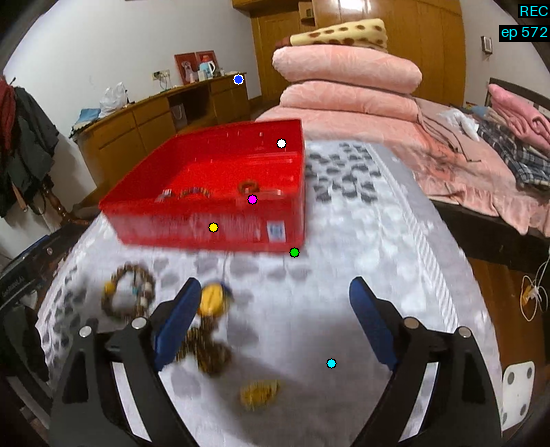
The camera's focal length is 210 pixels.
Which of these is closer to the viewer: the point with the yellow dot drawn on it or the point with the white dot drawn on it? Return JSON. {"value": "point with the yellow dot drawn on it"}
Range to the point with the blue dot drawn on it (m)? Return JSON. {"value_m": 2.195}
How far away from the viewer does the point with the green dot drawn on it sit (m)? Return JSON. {"value_m": 0.199}
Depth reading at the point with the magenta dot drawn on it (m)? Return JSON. {"value_m": 0.160}
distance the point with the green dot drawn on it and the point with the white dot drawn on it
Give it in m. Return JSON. {"value_m": 0.224}
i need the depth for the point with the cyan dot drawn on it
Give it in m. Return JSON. {"value_m": 0.120}
